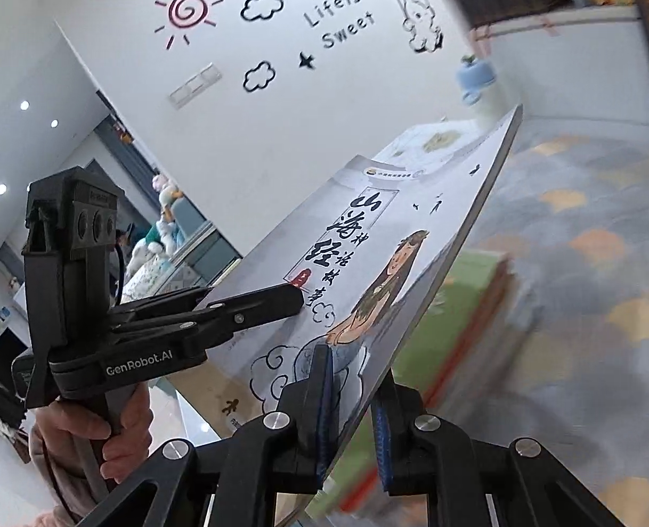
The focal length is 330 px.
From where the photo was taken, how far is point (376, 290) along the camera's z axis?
0.15 m

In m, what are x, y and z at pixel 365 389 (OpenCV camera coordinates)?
(0.013, 0.040, 0.097)

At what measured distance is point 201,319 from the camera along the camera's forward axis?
0.15 m

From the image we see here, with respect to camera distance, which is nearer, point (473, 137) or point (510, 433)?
point (510, 433)

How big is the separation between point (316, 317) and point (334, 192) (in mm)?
104

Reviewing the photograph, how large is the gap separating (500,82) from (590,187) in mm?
310

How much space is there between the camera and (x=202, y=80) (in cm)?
122.9

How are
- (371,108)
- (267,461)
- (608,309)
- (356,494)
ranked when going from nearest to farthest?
1. (267,461)
2. (356,494)
3. (608,309)
4. (371,108)

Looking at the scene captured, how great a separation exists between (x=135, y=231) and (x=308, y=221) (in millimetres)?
4122

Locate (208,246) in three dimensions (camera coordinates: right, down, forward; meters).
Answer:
(-0.578, -0.085, 1.555)

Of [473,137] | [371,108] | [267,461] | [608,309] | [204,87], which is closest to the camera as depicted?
[267,461]

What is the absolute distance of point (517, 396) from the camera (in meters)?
0.19

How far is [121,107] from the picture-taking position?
1.10 meters

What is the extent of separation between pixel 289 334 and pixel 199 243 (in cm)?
149.5

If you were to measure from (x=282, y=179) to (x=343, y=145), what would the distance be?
369 millimetres

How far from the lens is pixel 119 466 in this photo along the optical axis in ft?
0.46

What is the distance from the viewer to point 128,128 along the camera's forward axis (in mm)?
1155

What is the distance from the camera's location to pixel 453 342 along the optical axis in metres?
0.20

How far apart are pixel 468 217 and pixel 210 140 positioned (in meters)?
1.43

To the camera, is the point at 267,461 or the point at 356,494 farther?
the point at 356,494

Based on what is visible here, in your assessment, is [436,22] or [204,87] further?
[436,22]

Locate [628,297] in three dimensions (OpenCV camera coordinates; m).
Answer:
(0.240, 0.025, 0.175)

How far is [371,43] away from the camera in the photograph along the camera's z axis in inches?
60.74
